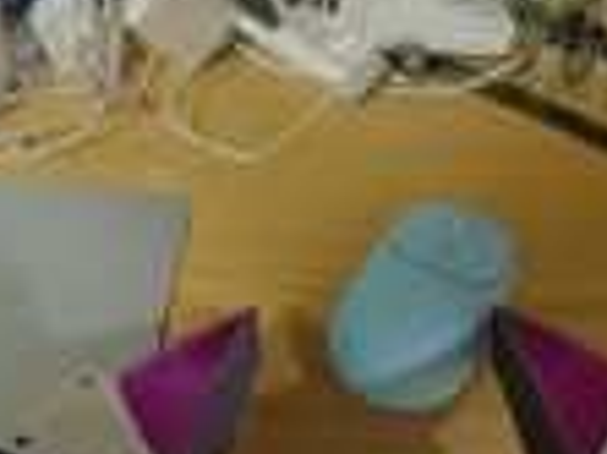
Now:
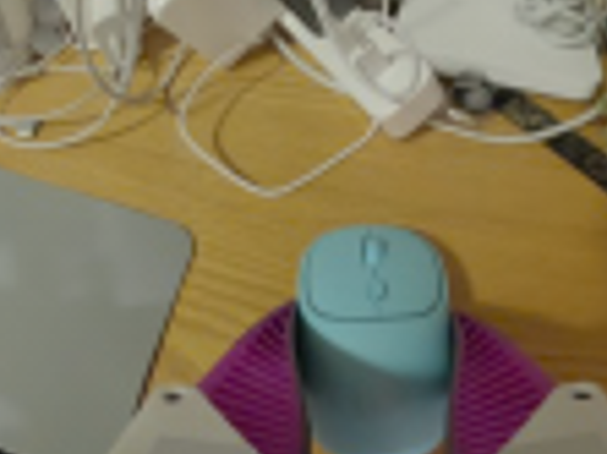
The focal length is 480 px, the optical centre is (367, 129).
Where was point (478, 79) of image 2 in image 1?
[412, 45]
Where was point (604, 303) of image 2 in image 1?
[554, 201]
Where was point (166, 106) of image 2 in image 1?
[146, 108]
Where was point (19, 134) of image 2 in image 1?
[10, 149]
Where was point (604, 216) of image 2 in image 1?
[540, 138]
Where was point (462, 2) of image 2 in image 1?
out of view
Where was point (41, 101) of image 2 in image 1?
[27, 119]
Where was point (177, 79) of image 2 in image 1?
[152, 86]
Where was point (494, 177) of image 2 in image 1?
[439, 121]
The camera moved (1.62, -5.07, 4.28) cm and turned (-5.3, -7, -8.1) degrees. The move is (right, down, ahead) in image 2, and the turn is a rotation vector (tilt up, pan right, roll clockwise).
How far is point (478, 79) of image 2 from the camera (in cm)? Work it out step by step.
In image 1: (412, 45)
Lens distortion: small
Without the rotation = (412, 45) rotated by (5.3, 7, 8.1) degrees = (489, 8)
Shift in y = 8 - 79 = -71 px
Pixels from centre = 8 - 129 = -121 px
Depth = (focal length * move down - pixels from centre * move ahead) / shift = (480 * (-5.07) - (-121) * 4.28) / (-71) = (-2433.6 - (-517.88)) / (-71) = -1915.72 / (-71) = 27.0 cm
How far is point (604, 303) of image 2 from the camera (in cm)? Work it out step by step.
In image 1: (554, 201)
Lens distortion: too large to triangulate
Depth ≈ 20.4 cm
